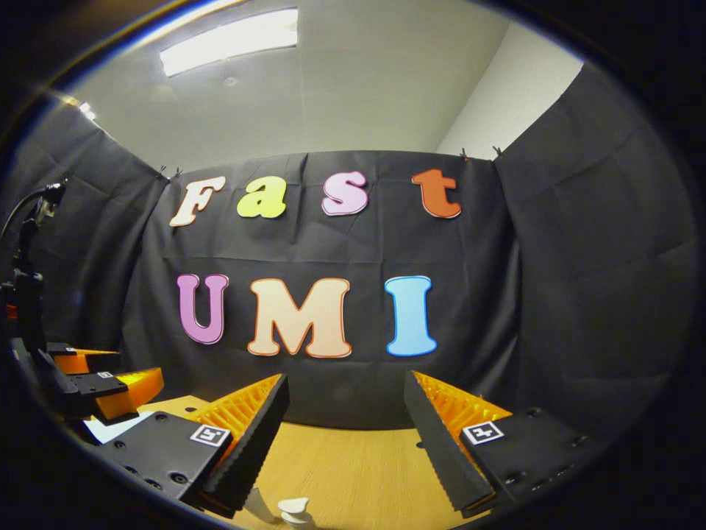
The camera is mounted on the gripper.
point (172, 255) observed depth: 0.851 metres
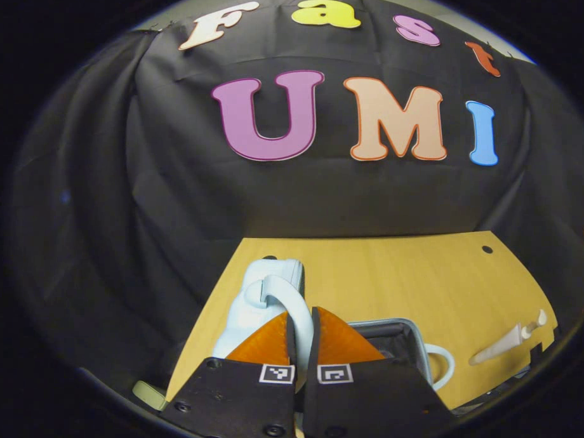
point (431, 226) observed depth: 0.655 metres
